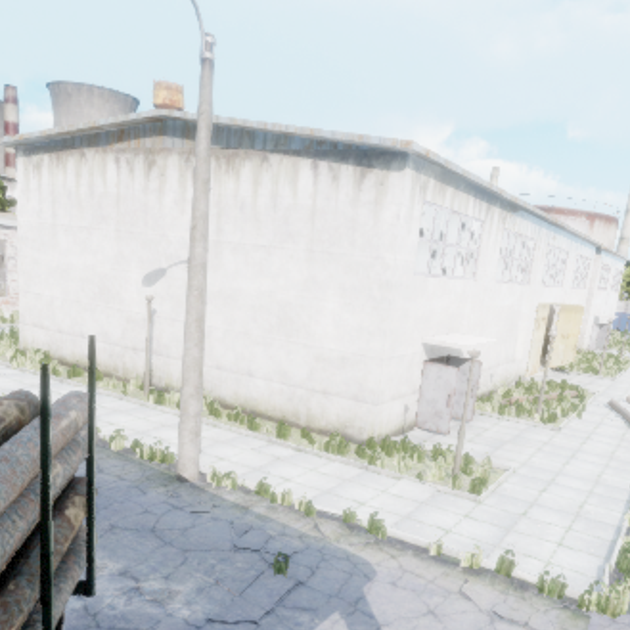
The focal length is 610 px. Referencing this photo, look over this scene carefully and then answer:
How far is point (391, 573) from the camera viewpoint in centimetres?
993

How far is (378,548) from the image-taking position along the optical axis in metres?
10.8

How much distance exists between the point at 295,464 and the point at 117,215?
11872 millimetres

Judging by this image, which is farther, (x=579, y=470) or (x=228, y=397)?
(x=228, y=397)

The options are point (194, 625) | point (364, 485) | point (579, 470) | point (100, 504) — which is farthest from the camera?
point (579, 470)

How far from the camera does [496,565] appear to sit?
1010 cm

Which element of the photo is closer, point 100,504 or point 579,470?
point 100,504

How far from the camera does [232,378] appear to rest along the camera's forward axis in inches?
779

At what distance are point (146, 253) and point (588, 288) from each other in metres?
36.1

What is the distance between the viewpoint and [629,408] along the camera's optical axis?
26.6 metres

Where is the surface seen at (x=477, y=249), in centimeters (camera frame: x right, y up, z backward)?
(590, 223, -2237)

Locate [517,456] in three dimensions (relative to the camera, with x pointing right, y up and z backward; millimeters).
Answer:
(6072, -4250, -17555)

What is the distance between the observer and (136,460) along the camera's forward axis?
47.5 ft

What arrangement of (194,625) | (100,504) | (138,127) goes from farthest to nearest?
(138,127)
(100,504)
(194,625)

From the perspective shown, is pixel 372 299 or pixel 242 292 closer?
pixel 372 299

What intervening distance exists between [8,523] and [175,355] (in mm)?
17459

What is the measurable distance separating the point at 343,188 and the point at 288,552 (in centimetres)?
1043

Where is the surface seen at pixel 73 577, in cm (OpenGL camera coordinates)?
(-221, -242, -546)

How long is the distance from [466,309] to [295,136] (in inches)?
337

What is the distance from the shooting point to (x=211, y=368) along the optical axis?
66.5ft

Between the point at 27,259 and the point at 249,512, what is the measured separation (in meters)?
17.5

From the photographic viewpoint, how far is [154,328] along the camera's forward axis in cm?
2162

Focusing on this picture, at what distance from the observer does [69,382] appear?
842 inches
